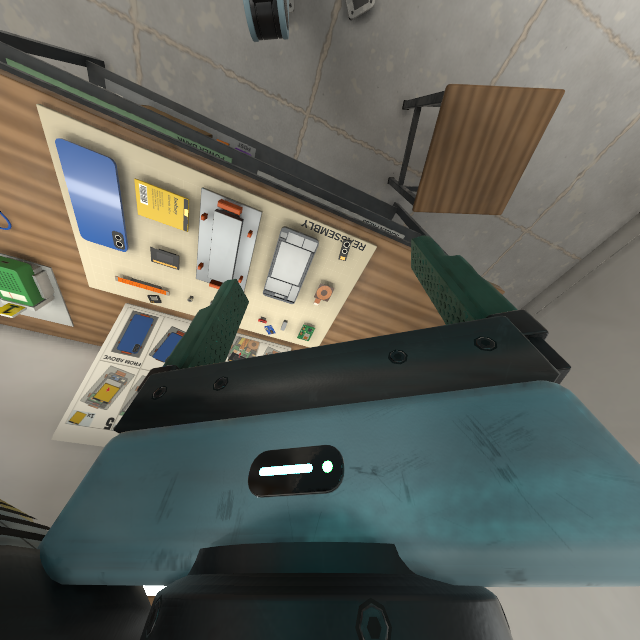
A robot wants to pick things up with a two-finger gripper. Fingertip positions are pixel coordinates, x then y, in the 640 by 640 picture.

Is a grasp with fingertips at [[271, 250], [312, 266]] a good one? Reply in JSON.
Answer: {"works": true}

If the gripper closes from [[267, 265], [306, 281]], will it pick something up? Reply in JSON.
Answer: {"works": true}

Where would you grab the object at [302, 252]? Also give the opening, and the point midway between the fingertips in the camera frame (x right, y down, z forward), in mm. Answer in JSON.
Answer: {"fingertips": [[268, 259], [309, 273]], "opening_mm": 90, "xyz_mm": [-65, -112, 487]}

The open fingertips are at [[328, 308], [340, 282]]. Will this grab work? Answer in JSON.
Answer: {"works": false, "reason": "misses"}

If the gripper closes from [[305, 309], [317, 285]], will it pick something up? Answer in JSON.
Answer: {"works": false, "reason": "finger_hits_object"}

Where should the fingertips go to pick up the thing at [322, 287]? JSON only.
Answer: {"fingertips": [[310, 290], [334, 296]]}

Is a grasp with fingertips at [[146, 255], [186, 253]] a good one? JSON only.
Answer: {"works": true}

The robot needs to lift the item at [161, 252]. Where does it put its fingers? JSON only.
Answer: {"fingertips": [[166, 244], [168, 271]]}

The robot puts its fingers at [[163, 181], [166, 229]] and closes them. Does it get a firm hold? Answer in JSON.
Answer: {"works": true}

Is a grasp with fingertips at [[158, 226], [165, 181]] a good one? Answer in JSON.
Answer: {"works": true}

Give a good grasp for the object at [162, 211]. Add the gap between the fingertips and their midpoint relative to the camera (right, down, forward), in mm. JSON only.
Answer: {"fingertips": [[164, 180], [166, 230]], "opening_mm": 89, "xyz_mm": [-276, -201, 412]}

